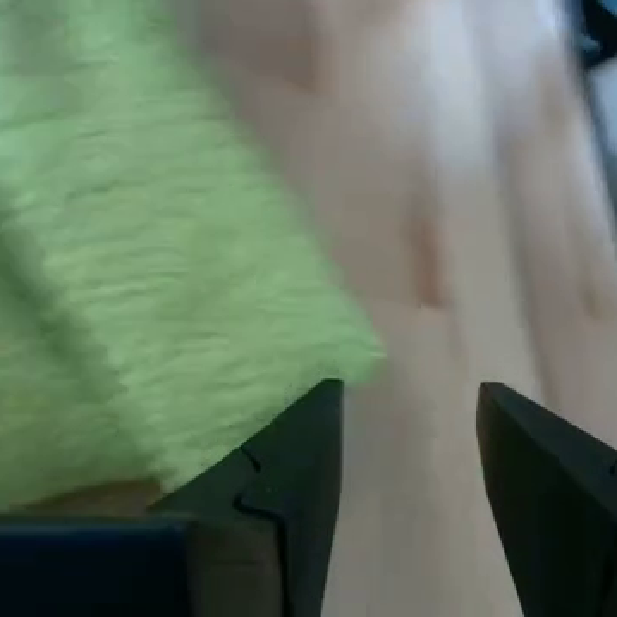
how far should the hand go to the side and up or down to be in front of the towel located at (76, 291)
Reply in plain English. Needs 0.063 meters left and 0.025 meters up to point at the towel located at (76, 291).
